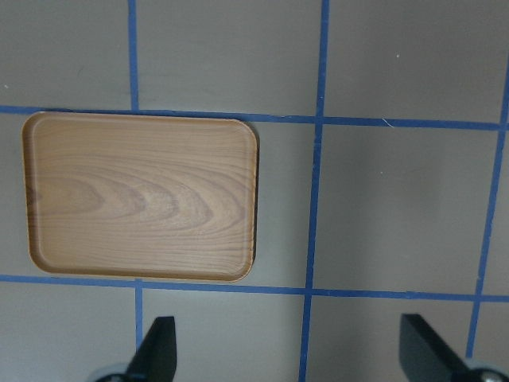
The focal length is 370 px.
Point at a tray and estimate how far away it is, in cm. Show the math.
Position in the image: (149, 196)
Edges: (26, 192), (254, 201)
Span in pixels = √((254 - 26)² + (201 - 192)²) = 228 px
Physical span ≈ 31.2 cm
Depth = focal length × physical span / span in pixels = 370 × 31.2 / 228 = 50.6 cm
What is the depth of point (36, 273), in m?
0.52
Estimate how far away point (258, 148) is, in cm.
49.0
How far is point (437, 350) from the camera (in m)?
0.12
